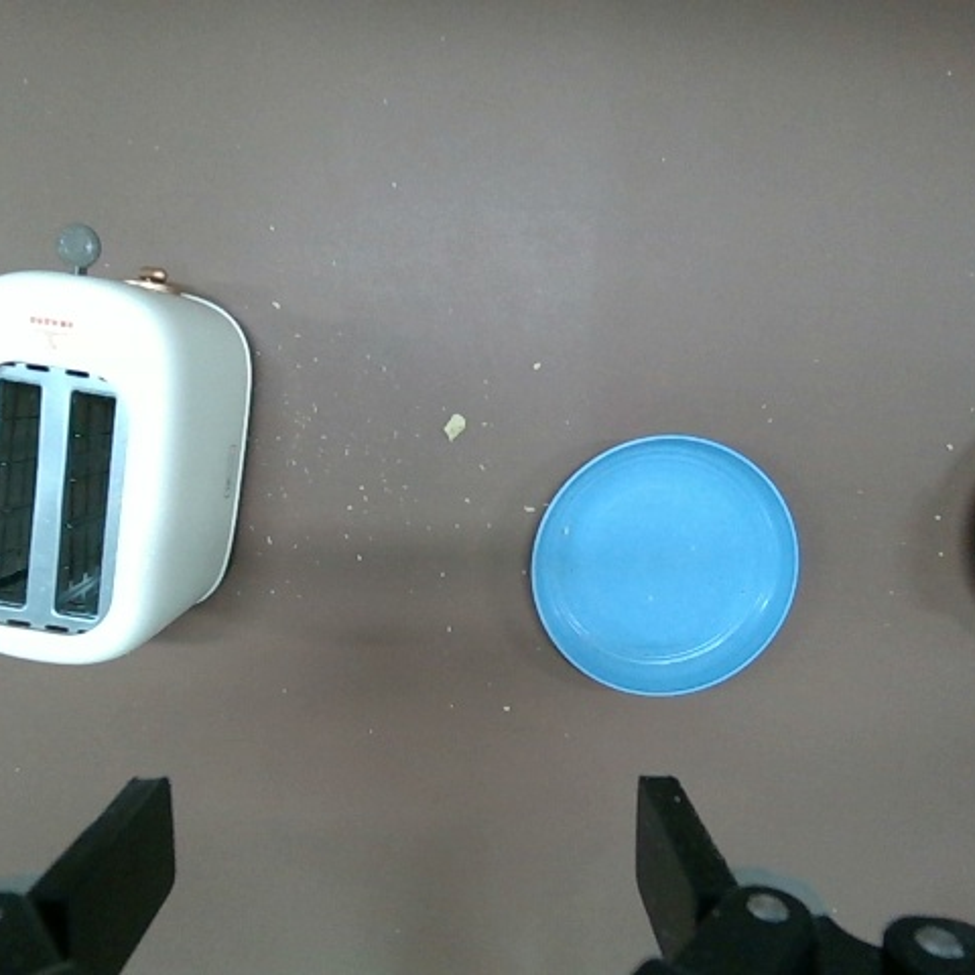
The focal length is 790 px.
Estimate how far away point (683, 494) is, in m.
0.590
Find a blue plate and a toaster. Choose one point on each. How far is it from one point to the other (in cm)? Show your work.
Blue plate: pixel (665, 565), depth ≈ 60.0 cm
Toaster: pixel (84, 472), depth ≈ 46.5 cm
Difference across the image ≈ 38.5 cm
Depth difference = 60.0 - 46.5 = 13.5 cm
Distance = √(difference across the image² + depth difference²) = √(38.5² + 13.5²) = 40.8 cm
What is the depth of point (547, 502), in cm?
59.8
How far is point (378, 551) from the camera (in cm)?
60.5
